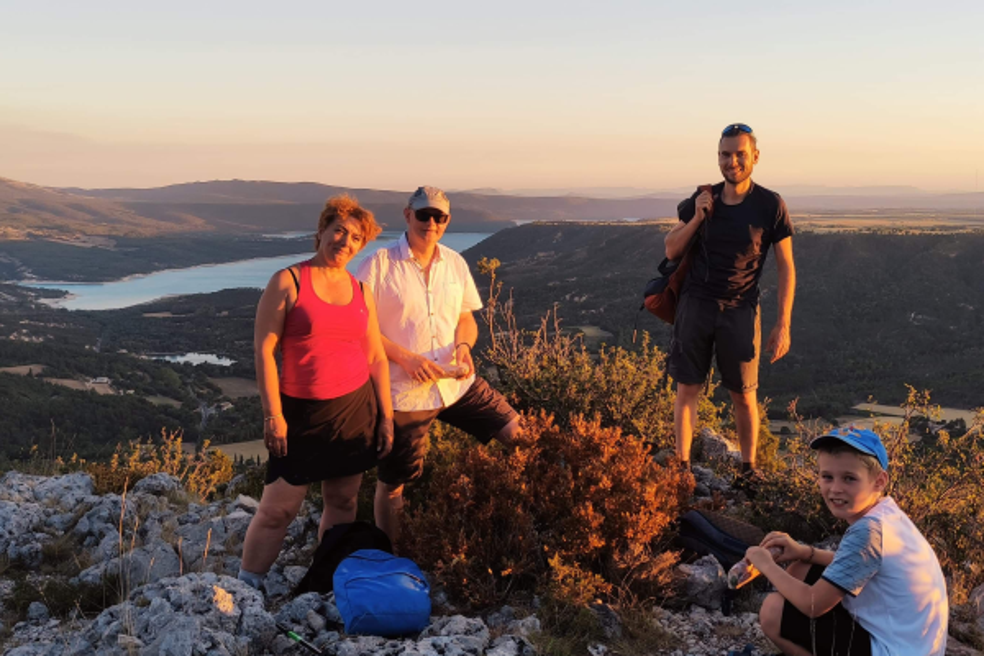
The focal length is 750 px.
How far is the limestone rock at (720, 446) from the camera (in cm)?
504.7
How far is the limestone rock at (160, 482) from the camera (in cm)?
515.2
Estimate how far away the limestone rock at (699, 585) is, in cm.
311.3
